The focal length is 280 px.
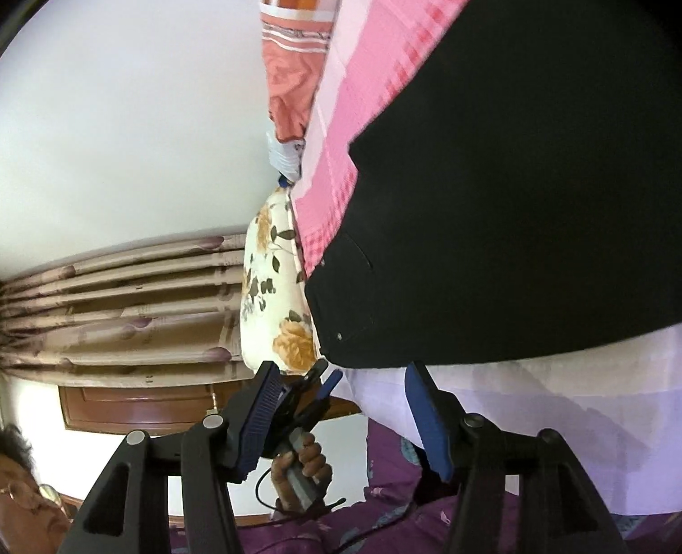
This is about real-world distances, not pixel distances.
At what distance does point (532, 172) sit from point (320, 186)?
0.47 metres

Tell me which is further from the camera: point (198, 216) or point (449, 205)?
point (198, 216)

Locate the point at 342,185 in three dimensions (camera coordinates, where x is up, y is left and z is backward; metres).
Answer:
(0.137, -0.002, -0.400)

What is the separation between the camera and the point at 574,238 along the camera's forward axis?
0.08 meters

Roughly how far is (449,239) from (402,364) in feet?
0.43

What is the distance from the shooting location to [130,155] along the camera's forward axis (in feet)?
2.07

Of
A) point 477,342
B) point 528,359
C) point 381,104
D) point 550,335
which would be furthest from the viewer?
point 381,104

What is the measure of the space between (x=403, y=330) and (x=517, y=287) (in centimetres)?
12.4

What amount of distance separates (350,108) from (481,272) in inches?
11.51

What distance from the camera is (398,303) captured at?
234 mm

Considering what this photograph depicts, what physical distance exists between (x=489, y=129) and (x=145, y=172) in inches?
40.13

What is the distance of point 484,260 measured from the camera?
0.460 feet

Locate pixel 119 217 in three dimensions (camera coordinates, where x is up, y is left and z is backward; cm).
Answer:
(27.3, 96.6, -90.1)

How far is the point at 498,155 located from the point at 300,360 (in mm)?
767

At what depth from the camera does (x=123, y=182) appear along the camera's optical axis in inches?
28.80

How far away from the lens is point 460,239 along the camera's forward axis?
0.512 feet

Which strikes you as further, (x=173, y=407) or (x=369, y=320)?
(x=173, y=407)

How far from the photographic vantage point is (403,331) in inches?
9.19

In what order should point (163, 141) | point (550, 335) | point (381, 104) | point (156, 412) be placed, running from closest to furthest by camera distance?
point (550, 335) < point (381, 104) < point (163, 141) < point (156, 412)

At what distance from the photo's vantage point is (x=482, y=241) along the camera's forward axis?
0.14 m

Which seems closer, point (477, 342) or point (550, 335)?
point (550, 335)

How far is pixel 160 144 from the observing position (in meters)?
0.65

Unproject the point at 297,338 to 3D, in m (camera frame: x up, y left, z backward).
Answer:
(-0.178, 0.127, -0.779)
